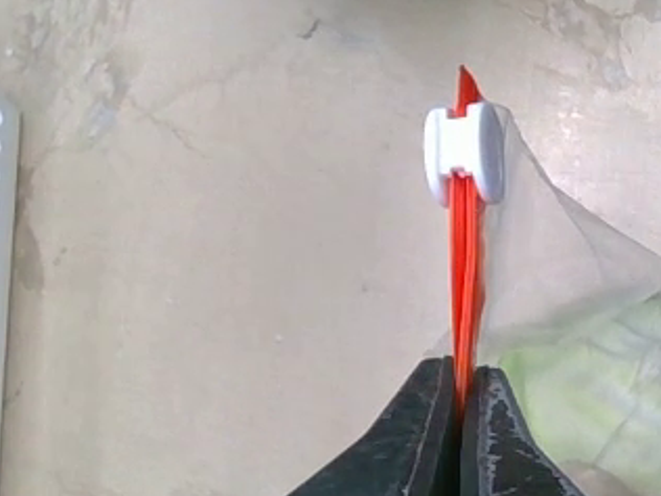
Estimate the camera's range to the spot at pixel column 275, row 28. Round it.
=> 46cm
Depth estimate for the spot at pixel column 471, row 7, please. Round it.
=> 43cm
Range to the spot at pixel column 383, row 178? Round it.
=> 42cm
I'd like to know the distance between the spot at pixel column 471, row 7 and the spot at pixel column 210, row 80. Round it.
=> 13cm
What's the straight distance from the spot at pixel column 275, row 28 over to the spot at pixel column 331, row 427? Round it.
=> 20cm
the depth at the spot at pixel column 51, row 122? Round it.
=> 49cm
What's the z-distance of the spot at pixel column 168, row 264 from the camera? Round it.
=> 44cm
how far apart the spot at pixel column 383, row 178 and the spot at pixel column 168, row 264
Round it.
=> 11cm
